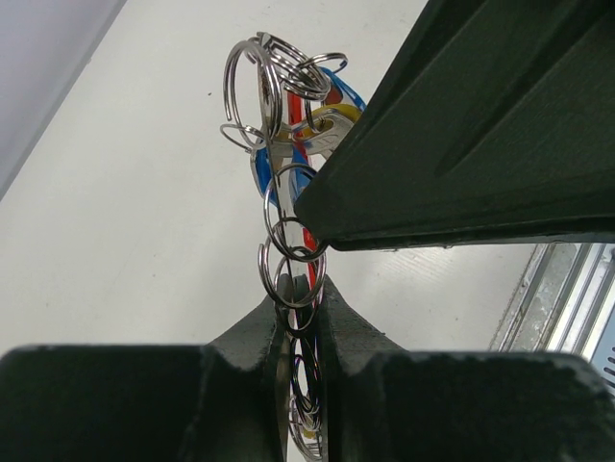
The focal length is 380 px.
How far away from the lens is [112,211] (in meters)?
0.53

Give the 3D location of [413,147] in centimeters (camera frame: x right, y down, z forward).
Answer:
(2.3, -1.9, 8.0)

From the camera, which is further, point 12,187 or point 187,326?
point 12,187

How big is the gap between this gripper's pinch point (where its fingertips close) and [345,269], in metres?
0.30

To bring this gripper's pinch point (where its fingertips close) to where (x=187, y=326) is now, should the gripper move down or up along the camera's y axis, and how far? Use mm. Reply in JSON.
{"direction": "down", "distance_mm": 97}

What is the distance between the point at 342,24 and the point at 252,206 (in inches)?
11.14

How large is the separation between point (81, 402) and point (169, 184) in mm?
525

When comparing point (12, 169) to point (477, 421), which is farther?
point (12, 169)

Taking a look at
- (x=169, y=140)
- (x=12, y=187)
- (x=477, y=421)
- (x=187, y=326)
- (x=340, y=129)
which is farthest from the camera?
(x=12, y=187)

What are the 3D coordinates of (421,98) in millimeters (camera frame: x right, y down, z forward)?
(25, -29, 81)

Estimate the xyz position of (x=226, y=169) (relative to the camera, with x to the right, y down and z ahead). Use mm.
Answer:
(-110, -87, 507)

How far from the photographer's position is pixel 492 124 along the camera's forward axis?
0.07m

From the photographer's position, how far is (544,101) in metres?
0.07

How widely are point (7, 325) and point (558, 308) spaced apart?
0.70m

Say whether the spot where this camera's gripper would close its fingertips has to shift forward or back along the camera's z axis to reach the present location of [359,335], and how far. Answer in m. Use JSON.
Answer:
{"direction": "back", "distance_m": 0.064}

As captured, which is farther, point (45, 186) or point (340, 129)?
point (45, 186)

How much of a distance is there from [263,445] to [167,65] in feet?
2.01

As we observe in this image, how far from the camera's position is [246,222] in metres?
0.48

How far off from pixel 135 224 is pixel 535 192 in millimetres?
531

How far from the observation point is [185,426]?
0.112ft

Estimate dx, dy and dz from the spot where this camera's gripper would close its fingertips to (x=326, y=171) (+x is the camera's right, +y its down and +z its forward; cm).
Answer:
(0.4, -3.4, -5.6)

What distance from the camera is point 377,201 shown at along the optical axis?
0.273 ft

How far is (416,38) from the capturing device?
7.9 centimetres

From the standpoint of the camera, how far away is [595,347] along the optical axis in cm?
37.6

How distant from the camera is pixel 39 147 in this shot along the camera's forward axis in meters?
0.59

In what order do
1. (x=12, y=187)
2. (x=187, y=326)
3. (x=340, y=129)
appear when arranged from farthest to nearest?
(x=12, y=187) > (x=187, y=326) > (x=340, y=129)

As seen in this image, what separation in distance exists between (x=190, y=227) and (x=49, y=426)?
48.8cm
